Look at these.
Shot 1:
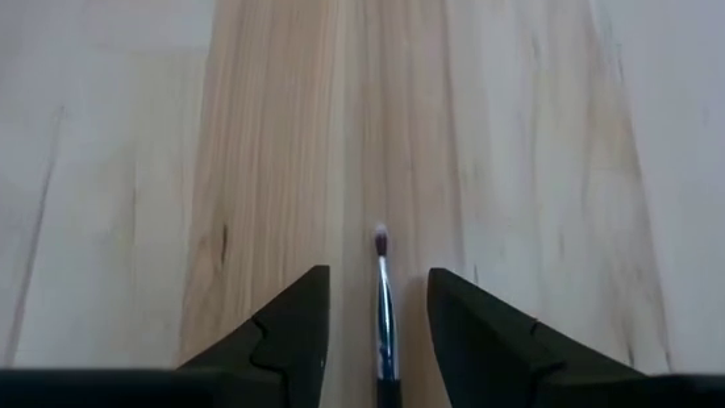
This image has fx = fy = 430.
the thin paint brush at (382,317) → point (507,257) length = 3.9 centimetres
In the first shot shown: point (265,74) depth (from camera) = 13.4 centimetres
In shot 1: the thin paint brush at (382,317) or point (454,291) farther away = the thin paint brush at (382,317)
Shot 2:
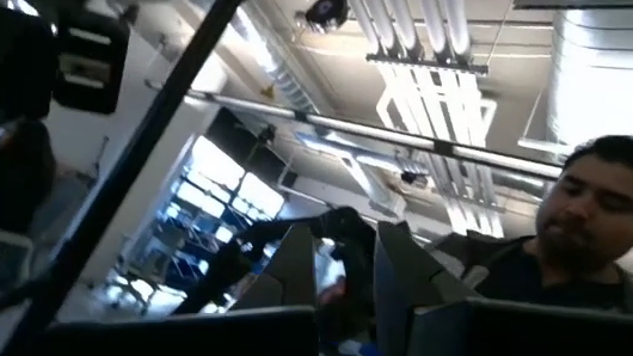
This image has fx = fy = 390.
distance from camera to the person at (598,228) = 64.2 centimetres
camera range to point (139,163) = 64.5 centimetres
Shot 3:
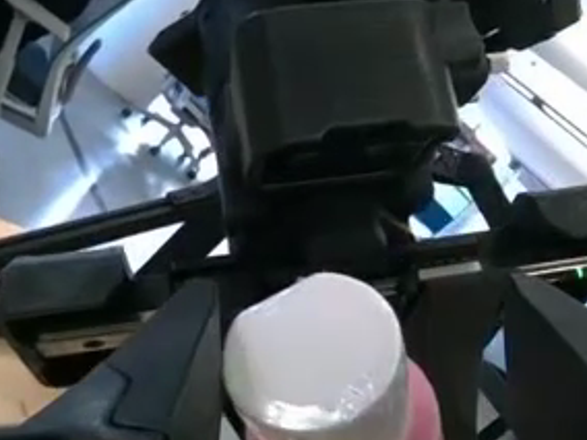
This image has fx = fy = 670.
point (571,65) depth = 483.4 centimetres
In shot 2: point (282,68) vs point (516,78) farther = point (282,68)
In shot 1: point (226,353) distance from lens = 6.1 centimetres
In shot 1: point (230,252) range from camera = 11.8 centimetres
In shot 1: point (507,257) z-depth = 12.1 centimetres
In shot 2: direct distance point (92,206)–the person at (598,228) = 82.6 centimetres
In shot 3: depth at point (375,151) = 16.2 centimetres
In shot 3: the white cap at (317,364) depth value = 9.2 centimetres
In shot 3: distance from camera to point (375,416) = 9.0 centimetres
